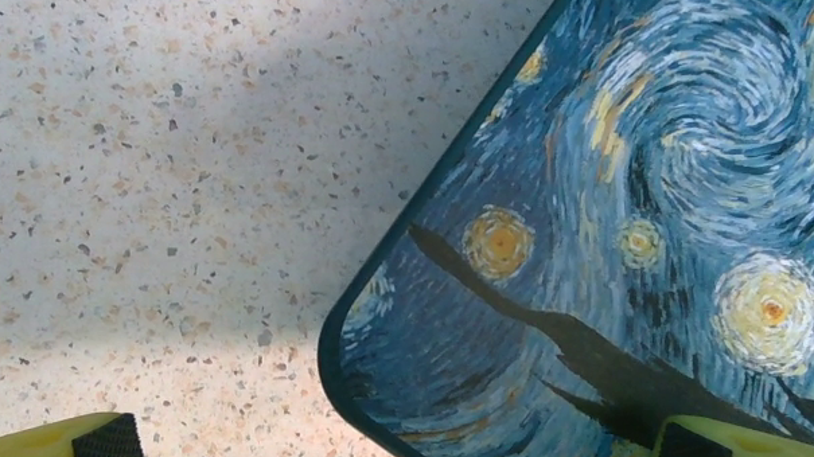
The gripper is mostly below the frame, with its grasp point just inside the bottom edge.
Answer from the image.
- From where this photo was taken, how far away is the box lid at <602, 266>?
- 3.8 inches.
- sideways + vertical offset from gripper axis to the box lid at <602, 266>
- 1.5 inches to the right, 1.0 inches up.
